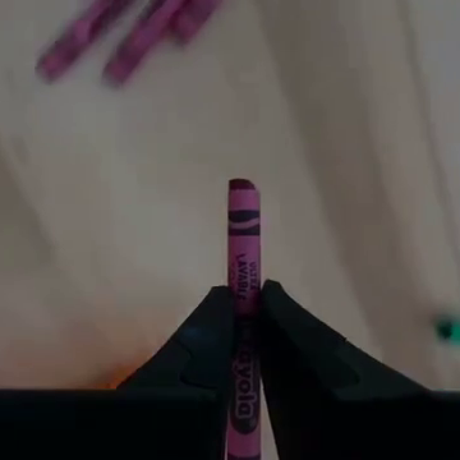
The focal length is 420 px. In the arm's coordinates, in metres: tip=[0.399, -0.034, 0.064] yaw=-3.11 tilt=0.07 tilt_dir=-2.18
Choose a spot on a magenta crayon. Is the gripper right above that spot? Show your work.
Magenta crayon: pixel (244, 197)
Spot straight below the gripper: (222, 227)
Error right in the picture ≈ -0.001 m
Error up in the picture ≈ 0.029 m
Picture right, in the arm's axes = (cos(yaw), sin(yaw)) = (cos(-3.11), sin(-3.11)) = (-1.000, -0.032)
Picture up, in the arm's axes = (-sin(yaw), cos(yaw)) = (0.032, -1.000)
Move = error right · picture right + error up · picture up = -0.001 · (-1.000, -0.032) + 0.029 · (0.032, -1.000) = (0.002, -0.029) m
Goal = tip + move = (0.399, -0.034) + (0.002, -0.029) = (0.401, -0.063) m
Distance to move = √(0.002² + (-0.029)²) = 0.029 m
Lined up (within 0.02 m)? 0.029 ≥ 0.02, so no
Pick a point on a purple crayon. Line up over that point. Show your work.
Purple crayon: pixel (153, 23)
Spot straight below the gripper: (222, 227)
Error right in the picture ≈ -0.025 m
Error up in the picture ≈ 0.076 m
Picture right, in the arm's axes = (cos(yaw), sin(yaw)) = (cos(-3.11), sin(-3.11)) = (-1.000, -0.032)
Picture up, in the arm's axes = (-sin(yaw), cos(yaw)) = (0.032, -1.000)
Move = error right · picture right + error up · picture up = -0.025 · (-1.000, -0.032) + 0.076 · (0.032, -1.000) = (0.027, -0.075) m
Goal = tip + move = (0.399, -0.034) + (0.027, -0.075) = (0.426, -0.109) m
Distance to move = √(0.027² + (-0.075)²) = 0.080 m
Lined up before the move (within 0.02 m)? 0.080 ≥ 0.02, so no
